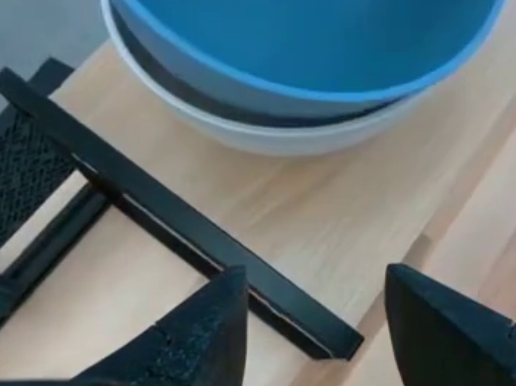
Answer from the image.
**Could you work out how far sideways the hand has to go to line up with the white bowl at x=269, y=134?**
1.2 cm left

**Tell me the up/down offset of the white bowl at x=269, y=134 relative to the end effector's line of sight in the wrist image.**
1.9 cm up

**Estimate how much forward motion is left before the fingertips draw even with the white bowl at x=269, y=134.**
7.7 cm

